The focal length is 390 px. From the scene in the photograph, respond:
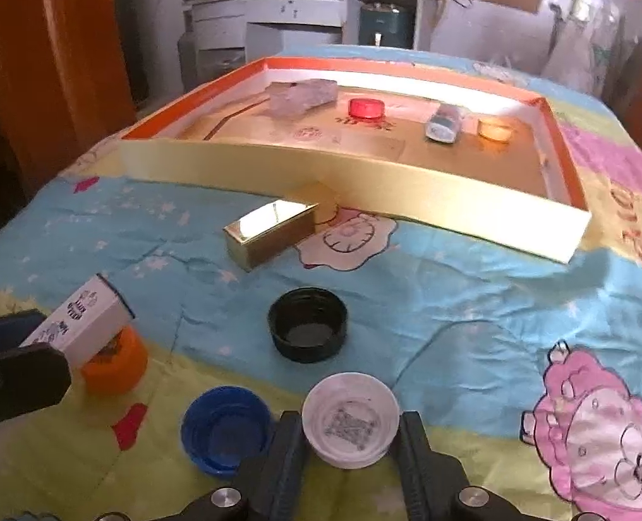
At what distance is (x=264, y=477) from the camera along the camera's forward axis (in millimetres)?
81

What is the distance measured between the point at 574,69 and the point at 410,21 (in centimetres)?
75.6

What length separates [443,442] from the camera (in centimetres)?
11.5

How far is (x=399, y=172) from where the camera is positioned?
0.622 ft

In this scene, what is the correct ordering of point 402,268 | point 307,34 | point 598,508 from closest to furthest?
point 598,508
point 402,268
point 307,34

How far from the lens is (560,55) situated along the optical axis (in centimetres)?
116.5

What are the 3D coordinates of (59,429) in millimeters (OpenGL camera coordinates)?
(-109, -63, -122)

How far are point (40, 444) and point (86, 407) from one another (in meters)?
0.028

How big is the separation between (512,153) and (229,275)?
229mm

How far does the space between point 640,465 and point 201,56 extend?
90.93 inches

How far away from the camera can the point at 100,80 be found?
0.310 metres

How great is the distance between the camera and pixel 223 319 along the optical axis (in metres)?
0.161

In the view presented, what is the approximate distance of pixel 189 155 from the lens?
0.231 meters

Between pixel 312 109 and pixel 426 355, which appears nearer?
pixel 426 355

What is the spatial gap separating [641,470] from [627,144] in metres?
0.422

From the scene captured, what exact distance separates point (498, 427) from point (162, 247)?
0.182 meters

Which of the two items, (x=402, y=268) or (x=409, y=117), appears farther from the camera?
(x=409, y=117)

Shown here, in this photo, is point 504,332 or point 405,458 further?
point 504,332

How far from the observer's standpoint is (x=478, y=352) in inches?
5.58

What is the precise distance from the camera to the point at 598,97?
3.684 feet

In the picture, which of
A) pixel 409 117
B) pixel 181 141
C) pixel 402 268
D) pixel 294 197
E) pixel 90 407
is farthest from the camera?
pixel 409 117

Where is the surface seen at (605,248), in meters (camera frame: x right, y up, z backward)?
(0.167, 0.014, -0.187)

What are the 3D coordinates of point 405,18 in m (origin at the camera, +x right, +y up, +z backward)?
(0.347, 1.112, -1.492)
